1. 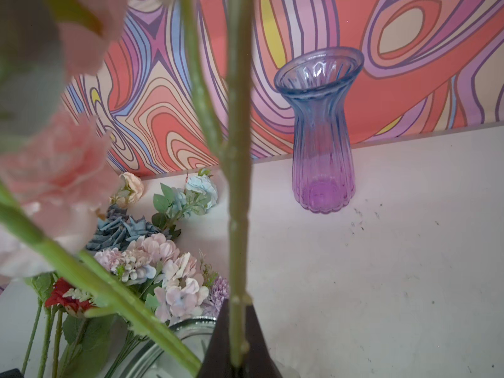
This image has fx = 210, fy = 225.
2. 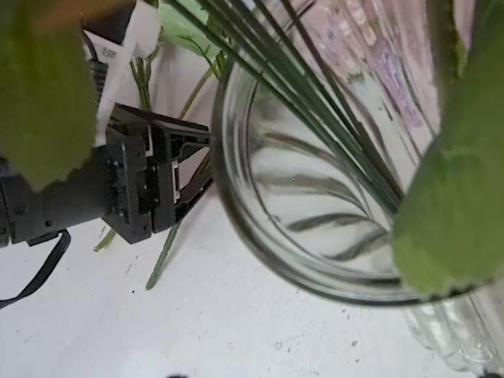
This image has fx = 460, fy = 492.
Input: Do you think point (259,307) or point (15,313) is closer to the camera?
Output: point (259,307)
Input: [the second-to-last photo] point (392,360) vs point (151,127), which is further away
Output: point (151,127)
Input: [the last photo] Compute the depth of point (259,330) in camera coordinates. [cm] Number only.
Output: 34.1
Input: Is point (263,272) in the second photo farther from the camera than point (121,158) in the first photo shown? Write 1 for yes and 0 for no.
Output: 0
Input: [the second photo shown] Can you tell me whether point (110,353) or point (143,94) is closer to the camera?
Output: point (110,353)
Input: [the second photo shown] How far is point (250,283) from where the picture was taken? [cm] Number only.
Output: 35.8
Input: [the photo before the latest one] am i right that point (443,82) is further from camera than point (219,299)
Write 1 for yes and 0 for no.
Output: 1
